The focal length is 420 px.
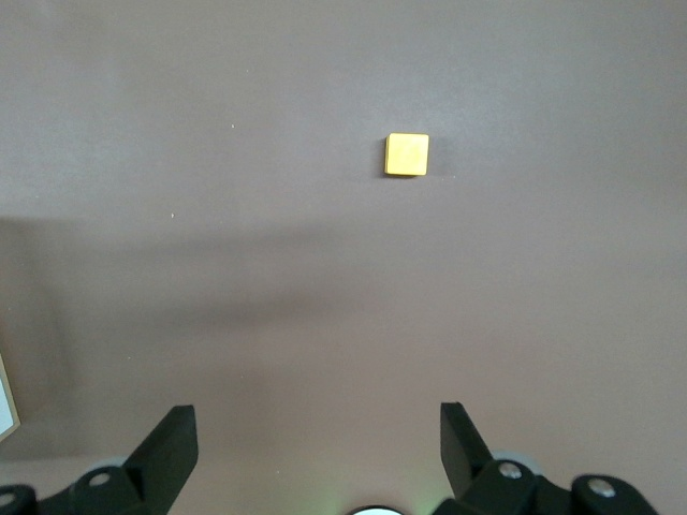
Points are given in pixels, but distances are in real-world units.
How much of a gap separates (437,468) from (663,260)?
468 mm

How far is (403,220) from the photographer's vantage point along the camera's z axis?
23.30 inches

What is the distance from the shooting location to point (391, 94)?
0.56 meters

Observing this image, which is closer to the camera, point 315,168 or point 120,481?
point 120,481

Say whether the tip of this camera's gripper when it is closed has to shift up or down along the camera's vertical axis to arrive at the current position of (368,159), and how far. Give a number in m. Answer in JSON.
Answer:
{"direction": "up", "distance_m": 0.198}

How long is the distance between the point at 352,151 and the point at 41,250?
48.3cm

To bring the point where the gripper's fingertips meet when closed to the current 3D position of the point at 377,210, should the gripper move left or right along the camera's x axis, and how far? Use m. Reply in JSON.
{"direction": "right", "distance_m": 0.055}

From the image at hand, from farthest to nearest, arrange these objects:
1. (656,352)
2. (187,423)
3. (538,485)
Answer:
(656,352) → (187,423) → (538,485)

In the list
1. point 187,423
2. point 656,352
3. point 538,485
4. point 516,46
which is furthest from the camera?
point 656,352

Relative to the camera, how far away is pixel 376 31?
0.54m

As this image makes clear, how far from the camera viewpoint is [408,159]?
53.6 cm

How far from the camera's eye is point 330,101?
0.56 m

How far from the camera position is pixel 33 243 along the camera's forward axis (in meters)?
0.61

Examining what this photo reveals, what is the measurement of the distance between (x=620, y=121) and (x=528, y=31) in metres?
0.17

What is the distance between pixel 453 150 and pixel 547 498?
1.715 ft

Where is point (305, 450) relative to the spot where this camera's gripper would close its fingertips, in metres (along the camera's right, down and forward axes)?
(-0.056, 0.252, 0.511)

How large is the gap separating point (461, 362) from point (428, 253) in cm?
17.8

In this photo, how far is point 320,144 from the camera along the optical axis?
572 mm

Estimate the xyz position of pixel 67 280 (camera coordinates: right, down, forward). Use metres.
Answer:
(-0.421, 0.032, 0.621)

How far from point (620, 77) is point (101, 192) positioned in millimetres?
731

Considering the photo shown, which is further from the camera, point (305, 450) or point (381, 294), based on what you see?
point (305, 450)

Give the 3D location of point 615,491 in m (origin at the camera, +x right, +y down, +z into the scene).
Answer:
(0.061, 0.052, 0.092)

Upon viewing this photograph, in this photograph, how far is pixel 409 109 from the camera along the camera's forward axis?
0.56 metres

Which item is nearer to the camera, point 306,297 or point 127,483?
point 127,483

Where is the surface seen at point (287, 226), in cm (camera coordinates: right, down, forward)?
(-8.5, -4.6, 59.7)

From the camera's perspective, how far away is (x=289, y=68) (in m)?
0.55

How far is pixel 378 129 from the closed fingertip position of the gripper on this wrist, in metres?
0.47
